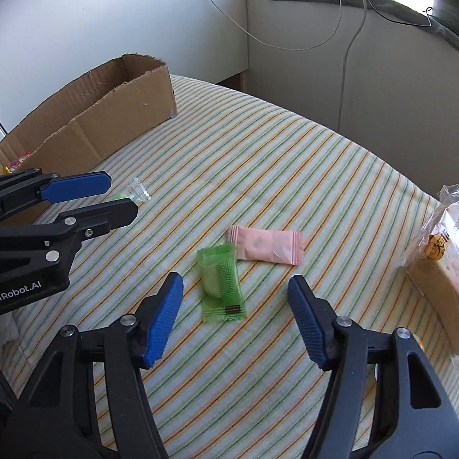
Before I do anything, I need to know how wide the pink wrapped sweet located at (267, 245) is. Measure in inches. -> 0.8 in
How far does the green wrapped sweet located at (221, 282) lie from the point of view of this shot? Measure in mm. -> 121 mm
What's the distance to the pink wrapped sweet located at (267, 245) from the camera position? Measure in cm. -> 13.1 cm
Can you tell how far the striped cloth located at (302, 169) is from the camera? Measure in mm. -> 163 mm
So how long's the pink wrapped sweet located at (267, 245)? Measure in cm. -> 4.5 cm
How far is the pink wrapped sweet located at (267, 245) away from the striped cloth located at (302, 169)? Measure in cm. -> 7.3 cm
